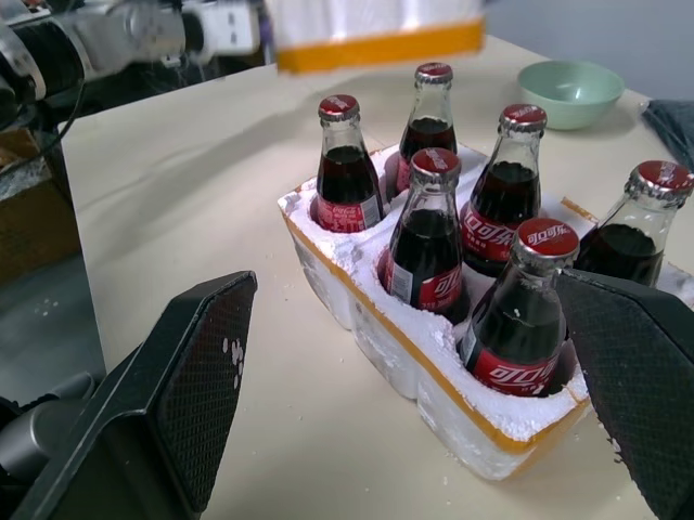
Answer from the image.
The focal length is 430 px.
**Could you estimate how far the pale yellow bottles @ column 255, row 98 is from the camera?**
Can't see any pale yellow bottles.

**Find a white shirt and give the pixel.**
Not visible.

